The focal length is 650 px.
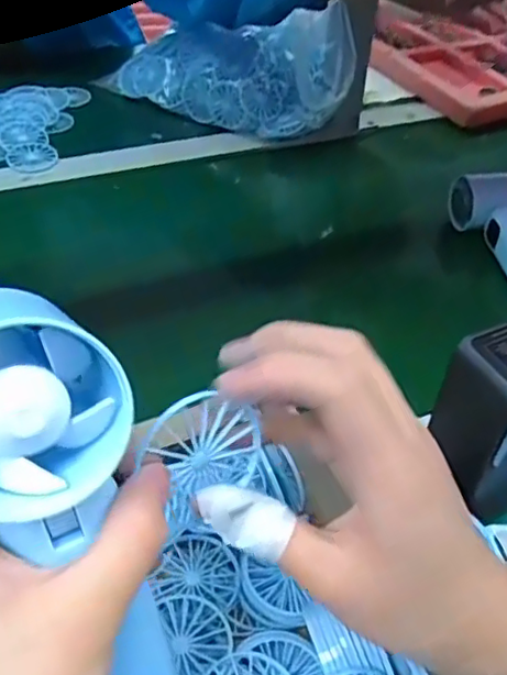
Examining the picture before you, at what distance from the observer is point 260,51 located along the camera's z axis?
2.398 ft

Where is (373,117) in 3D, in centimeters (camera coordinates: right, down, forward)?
(14.6, -26.8, 79.2)

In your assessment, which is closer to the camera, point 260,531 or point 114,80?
point 260,531

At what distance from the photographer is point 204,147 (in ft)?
2.500

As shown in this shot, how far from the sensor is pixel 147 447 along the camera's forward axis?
0.691 ft

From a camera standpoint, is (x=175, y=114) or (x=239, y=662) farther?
(x=175, y=114)

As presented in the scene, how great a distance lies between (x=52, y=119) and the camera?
0.753 meters

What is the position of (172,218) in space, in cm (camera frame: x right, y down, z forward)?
(-11.0, -16.2, 89.3)

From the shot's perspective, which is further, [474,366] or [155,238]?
[155,238]

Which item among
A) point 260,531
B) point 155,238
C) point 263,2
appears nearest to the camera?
point 260,531

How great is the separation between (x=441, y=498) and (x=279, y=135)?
593 mm

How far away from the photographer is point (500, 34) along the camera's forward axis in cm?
87.9

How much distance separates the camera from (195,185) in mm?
828

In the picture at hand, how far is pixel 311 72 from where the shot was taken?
29.48 inches

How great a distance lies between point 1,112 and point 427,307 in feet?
1.730

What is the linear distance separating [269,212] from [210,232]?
3.27 inches

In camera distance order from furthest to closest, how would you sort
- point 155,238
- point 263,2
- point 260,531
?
point 155,238
point 263,2
point 260,531

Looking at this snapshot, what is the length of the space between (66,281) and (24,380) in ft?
2.446

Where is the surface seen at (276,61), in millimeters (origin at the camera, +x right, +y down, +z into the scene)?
(26, -311, 738)

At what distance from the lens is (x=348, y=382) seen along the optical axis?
20.1 cm

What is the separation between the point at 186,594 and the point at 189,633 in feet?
0.072

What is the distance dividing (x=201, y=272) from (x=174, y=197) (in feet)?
0.354

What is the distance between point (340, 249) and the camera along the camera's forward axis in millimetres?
795
